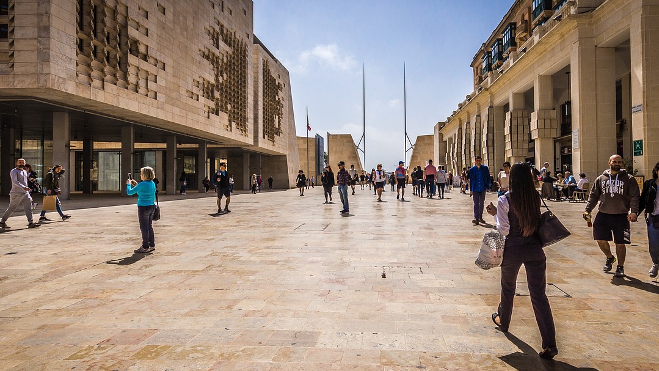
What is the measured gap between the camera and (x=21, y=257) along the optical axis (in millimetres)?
6874

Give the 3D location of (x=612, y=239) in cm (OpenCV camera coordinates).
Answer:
(394, 75, 594)

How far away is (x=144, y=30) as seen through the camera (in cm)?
2448

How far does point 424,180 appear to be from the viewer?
25.2 meters

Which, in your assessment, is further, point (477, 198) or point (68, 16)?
point (68, 16)

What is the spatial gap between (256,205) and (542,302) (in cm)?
1738

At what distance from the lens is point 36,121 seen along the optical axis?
83.7 ft

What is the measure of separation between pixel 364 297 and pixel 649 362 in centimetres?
245

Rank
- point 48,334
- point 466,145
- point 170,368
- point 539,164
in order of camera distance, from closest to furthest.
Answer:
point 170,368
point 48,334
point 539,164
point 466,145

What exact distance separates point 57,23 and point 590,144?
81.0 ft

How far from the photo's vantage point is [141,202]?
7.63 m

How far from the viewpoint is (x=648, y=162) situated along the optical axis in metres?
16.6

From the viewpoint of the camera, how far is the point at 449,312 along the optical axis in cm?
408

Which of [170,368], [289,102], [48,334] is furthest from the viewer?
[289,102]

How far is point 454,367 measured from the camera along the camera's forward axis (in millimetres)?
2873

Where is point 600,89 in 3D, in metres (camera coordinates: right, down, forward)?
(12.88, -4.56, 20.51)

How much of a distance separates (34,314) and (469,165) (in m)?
42.0

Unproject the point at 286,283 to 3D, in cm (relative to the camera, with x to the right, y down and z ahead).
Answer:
(-53, 121, 515)

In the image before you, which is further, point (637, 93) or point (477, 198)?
point (637, 93)

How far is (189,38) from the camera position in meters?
29.6

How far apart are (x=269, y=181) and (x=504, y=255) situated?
46174mm

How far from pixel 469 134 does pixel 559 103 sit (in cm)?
1174
